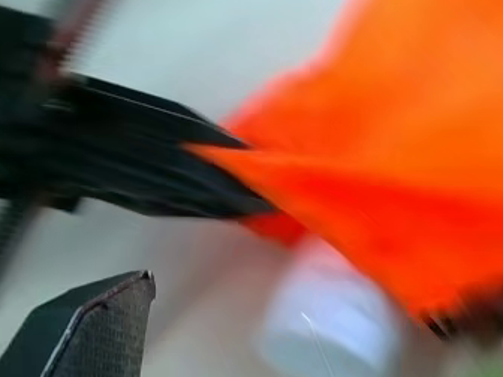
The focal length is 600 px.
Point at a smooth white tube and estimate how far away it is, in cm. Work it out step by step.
Position in the image: (331, 332)
Endpoints: (272, 295), (402, 342)
Size in the image = sqrt((402 - 272)^2 + (342 - 295)^2) = 138 px
True size: about 4.2 cm
Depth = focal length * true size / size in the image = 600 * 4.2 / 138 = 18.3 cm
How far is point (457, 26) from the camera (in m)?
0.240
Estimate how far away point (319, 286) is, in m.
0.177
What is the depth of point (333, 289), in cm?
17.5
